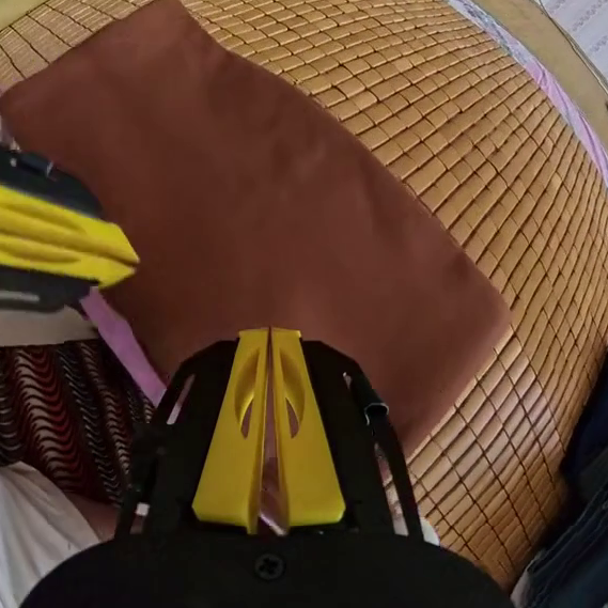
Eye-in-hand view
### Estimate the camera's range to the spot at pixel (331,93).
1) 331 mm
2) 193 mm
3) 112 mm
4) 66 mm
1)

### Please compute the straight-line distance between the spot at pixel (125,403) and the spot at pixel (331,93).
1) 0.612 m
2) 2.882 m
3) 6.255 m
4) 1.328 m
1)

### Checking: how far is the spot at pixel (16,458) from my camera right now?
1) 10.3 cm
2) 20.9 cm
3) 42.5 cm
2)

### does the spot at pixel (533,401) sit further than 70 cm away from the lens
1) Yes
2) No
2)

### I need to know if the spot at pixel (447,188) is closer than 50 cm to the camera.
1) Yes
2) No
1)

